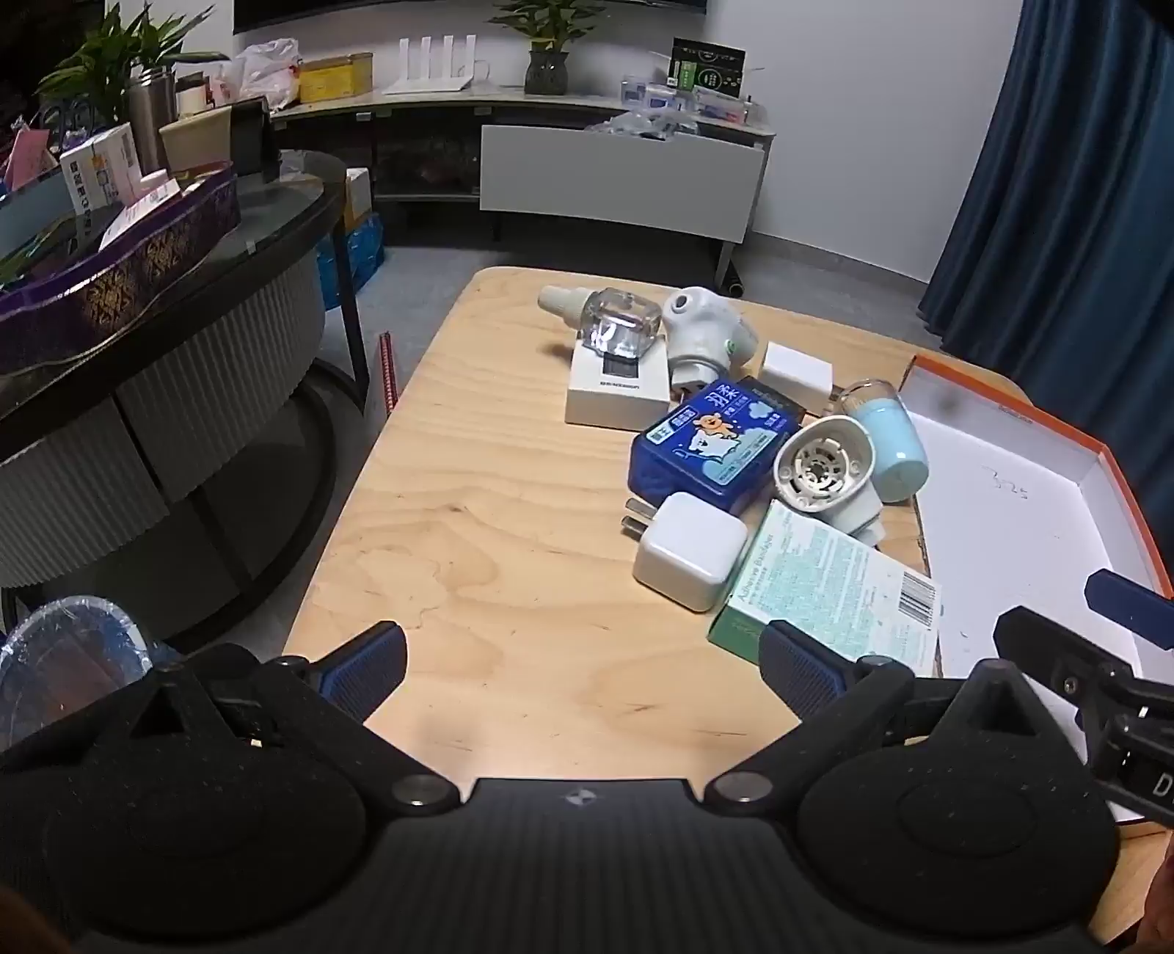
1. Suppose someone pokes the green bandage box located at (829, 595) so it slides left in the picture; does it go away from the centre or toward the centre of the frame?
toward the centre
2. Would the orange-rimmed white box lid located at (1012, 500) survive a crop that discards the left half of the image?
yes
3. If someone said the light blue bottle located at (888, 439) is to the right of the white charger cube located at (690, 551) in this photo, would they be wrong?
no
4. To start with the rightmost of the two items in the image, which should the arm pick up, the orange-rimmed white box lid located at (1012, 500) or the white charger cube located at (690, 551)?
the orange-rimmed white box lid
